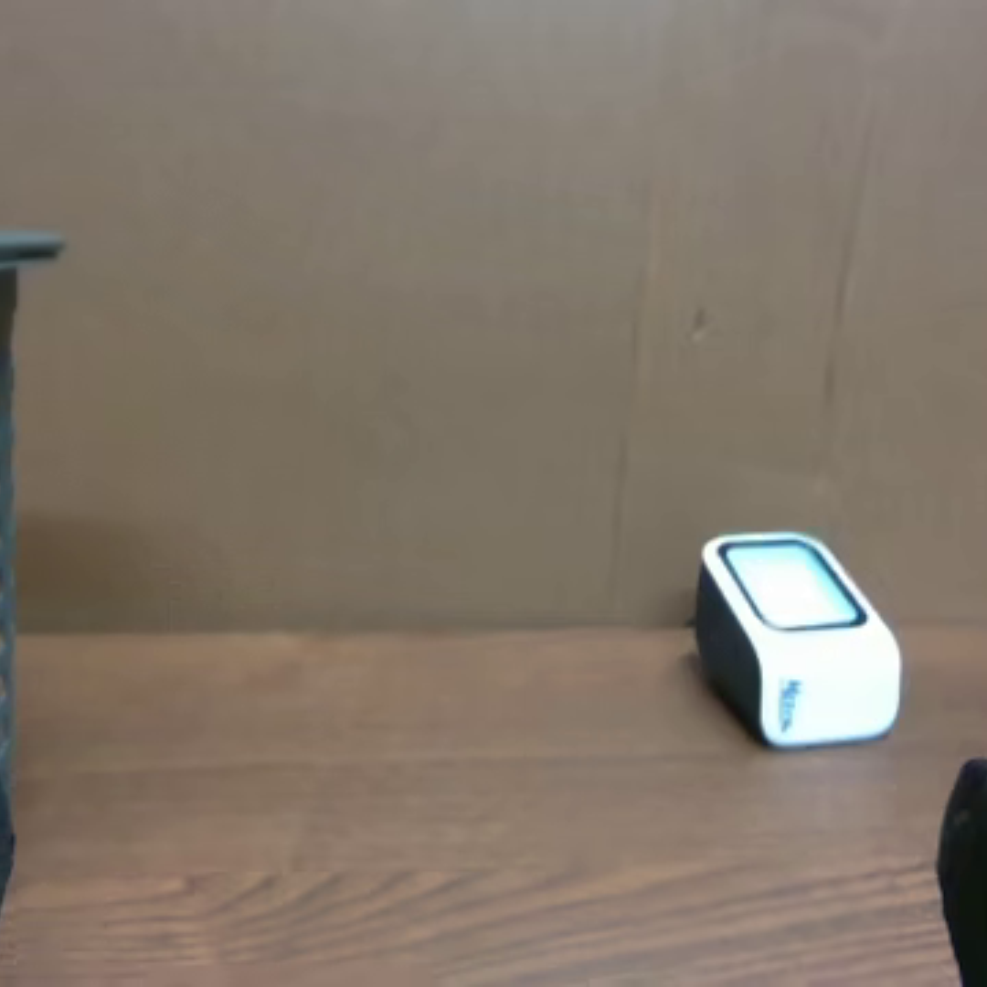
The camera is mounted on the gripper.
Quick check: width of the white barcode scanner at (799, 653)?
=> about 11.2 centimetres
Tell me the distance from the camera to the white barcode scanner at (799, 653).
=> about 50.5 centimetres
